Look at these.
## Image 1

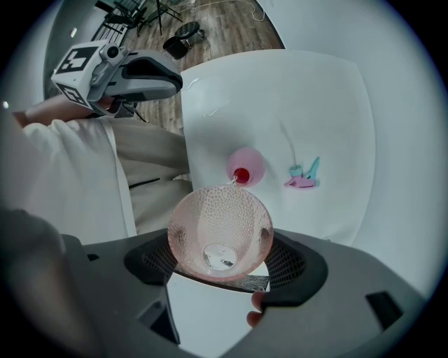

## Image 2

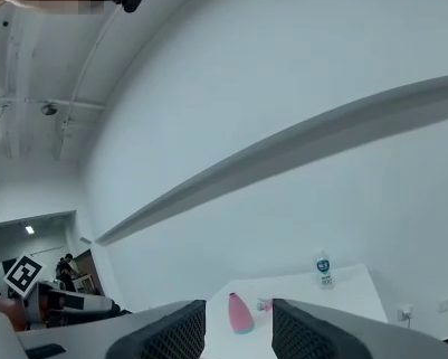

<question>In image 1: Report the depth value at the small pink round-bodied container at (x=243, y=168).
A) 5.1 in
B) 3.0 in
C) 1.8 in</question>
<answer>A)</answer>
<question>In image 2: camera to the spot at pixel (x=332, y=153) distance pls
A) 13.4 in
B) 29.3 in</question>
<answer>B)</answer>
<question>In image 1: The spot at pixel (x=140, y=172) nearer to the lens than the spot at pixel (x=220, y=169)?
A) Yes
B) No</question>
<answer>A)</answer>
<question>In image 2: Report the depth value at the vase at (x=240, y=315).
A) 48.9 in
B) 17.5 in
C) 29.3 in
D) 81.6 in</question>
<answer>B)</answer>
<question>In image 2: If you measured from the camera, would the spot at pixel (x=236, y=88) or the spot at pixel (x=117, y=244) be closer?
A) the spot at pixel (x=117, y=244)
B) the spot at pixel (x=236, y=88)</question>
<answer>B)</answer>
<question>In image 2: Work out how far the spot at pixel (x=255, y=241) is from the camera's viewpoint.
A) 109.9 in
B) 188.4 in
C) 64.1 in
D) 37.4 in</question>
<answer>D)</answer>
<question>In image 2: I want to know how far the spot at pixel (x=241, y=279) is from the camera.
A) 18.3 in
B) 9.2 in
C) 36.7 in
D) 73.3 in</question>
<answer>C)</answer>
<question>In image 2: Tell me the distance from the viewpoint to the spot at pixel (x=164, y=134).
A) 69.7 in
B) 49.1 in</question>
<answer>B)</answer>
